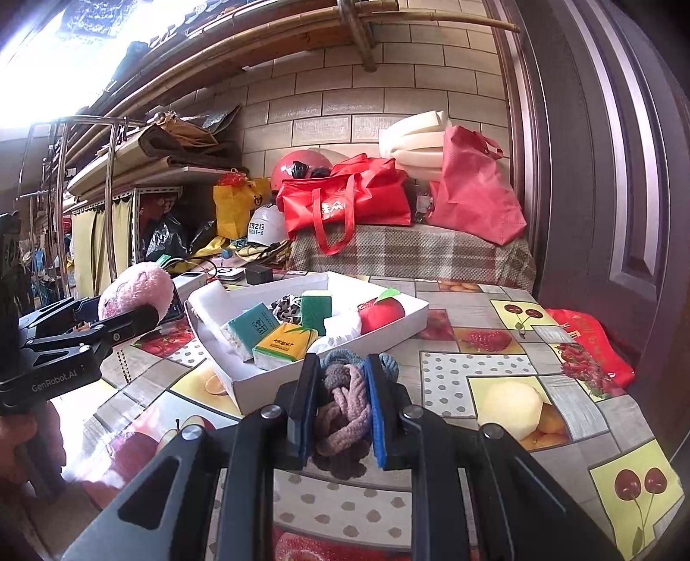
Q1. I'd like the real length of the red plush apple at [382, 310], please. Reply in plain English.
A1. In real life, the red plush apple at [382, 310] is about 5.5cm long.

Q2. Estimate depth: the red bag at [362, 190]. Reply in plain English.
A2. The estimated depth of the red bag at [362, 190] from the camera is 70.7cm.

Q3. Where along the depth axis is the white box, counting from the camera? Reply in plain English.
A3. Relative to the camera, the white box sits at a depth of 21.7cm.

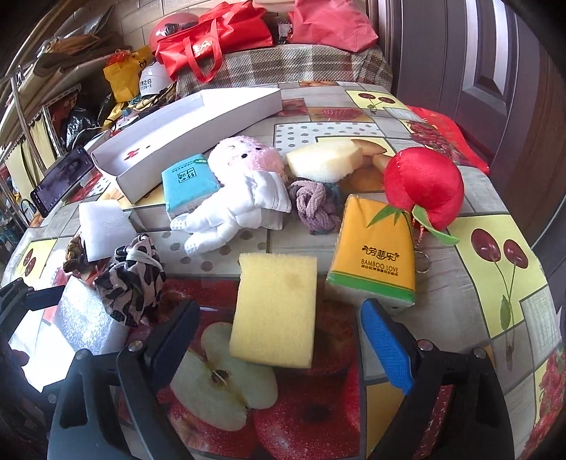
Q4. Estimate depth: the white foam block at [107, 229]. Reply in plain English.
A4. The estimated depth of the white foam block at [107, 229] from the camera is 15.2cm.

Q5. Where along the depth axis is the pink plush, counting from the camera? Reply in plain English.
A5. Relative to the camera, the pink plush sits at a depth of 17.7cm.

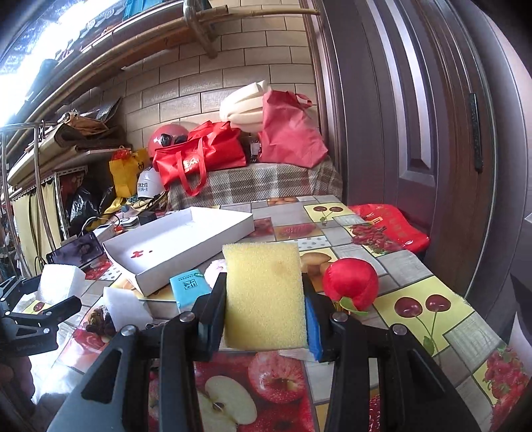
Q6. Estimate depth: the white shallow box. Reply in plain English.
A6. The estimated depth of the white shallow box from the camera is 43.5cm.

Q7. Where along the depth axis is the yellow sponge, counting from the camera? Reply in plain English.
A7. Relative to the camera, the yellow sponge sits at a depth of 9.0cm.

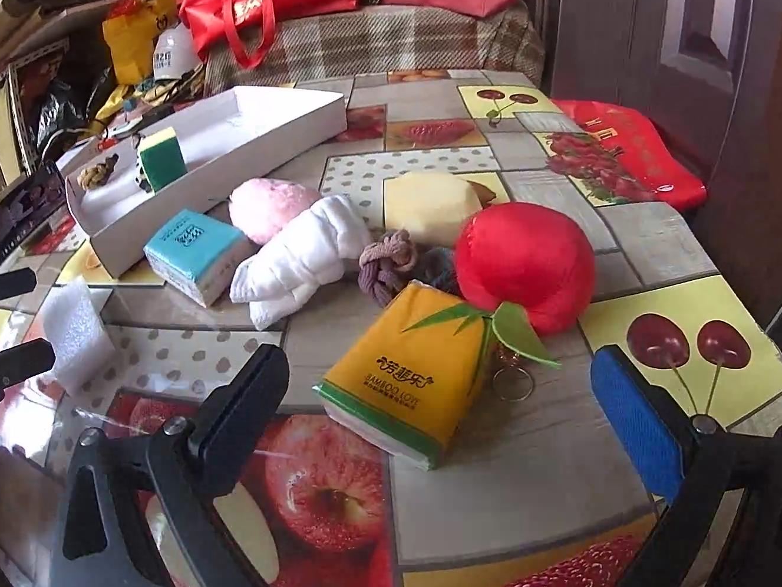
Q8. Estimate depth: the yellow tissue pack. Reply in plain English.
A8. The estimated depth of the yellow tissue pack from the camera is 13.0cm.

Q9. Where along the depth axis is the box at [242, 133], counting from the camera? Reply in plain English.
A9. Relative to the camera, the box at [242, 133] sits at a depth of 40.2cm.

